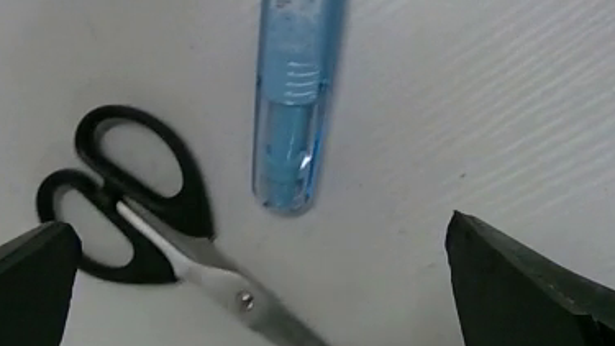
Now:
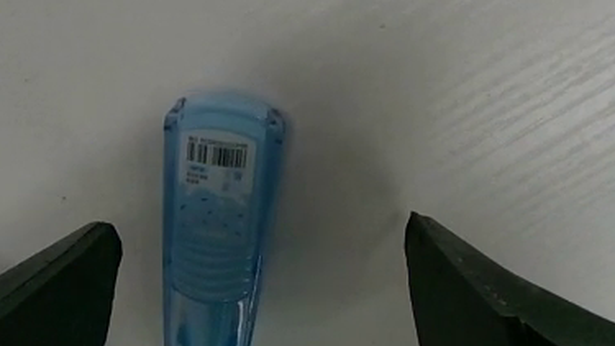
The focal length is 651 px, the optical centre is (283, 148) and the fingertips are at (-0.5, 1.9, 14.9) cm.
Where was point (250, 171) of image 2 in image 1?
out of view
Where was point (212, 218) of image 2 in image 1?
[292, 34]
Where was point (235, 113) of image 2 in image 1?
out of view
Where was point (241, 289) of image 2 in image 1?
[312, 95]
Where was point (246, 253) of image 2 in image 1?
[316, 63]
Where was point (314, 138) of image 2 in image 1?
[371, 4]
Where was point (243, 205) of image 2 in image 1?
[314, 22]
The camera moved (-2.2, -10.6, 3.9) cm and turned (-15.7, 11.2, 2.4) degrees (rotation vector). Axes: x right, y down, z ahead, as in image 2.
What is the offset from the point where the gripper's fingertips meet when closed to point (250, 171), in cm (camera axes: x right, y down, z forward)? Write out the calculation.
Same point in image 1: out of view, so can't triangulate
Depth ≈ 14.3 cm
Right of the camera = (x - centre x) × depth / focal length = (250 - 283) × 14.3 / 651 = -0.7 cm
Down from the camera = (y - centre y) × depth / focal length = (171 - 148) × 14.3 / 651 = 0.5 cm
From the fingertips = (right, down, depth) - fingertips = (-0.7, 0.5, 14.3) - (-0.5, 1.9, 14.9) = (-0.2, -1.4, -0.6) cm
Would the fingertips close on that exact spot? maybe
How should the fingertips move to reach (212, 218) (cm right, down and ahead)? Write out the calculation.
Same point in image 1: (292, 34)
Lens distortion: small
Corrected for the turn = (292, 34) rotated by (15.7, -11.2, -2.4) degrees = (148, -166)
Disparity in y = -166 - 218 = -384 px
Pixels from centre = -166 - 148 = -314 px
Depth = (focal length × move down - pixels from centre × move ahead) / disparity = (651 × (-10.6) - (-314) × 3.9) / (-384) = (-6900.6 - (-1224.6)) / (-384) = -5676 / (-384) = 14.8 cm
Right of the camera = (x - centre x) × depth / focal length = (212 - 283) × 14.8 / 651 = -1.6 cm
Down from the camera = (y - centre y) × depth / focal length = (218 - 148) × 14.8 / 651 = 1.6 cm
From the fingertips = (right, down, depth) - fingertips = (-1.6, 1.6, 14.8) - (-0.5, 1.9, 14.9) = (-1.1, -0.3, -0.1) cm
Would the fingertips close on that exact spot? yes
